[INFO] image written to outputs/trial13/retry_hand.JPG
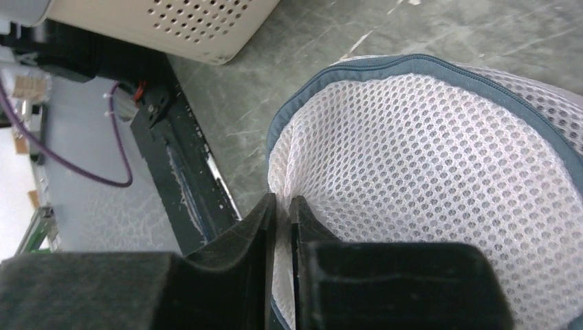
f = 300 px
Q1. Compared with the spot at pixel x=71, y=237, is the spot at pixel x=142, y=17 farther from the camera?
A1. no

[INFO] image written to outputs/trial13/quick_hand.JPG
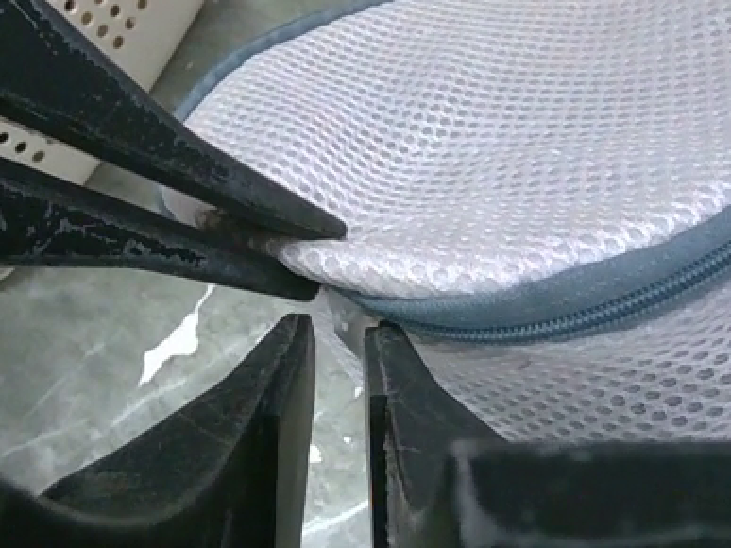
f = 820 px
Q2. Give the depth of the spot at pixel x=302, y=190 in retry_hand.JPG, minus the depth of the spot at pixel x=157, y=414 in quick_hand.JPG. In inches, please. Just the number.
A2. -7.6

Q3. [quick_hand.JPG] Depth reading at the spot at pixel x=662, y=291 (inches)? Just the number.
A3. 5.4

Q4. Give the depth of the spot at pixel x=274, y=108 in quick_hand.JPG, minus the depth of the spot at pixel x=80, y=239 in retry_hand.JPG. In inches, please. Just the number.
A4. -14.7

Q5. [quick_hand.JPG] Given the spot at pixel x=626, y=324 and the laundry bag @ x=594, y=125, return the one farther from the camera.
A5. laundry bag @ x=594, y=125

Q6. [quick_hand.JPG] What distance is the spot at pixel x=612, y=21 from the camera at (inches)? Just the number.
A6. 7.8

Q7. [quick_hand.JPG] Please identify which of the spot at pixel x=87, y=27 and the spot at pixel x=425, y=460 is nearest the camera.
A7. spot at pixel x=425, y=460

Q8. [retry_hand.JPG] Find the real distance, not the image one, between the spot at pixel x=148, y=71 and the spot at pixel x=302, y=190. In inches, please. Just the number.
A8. 14.7

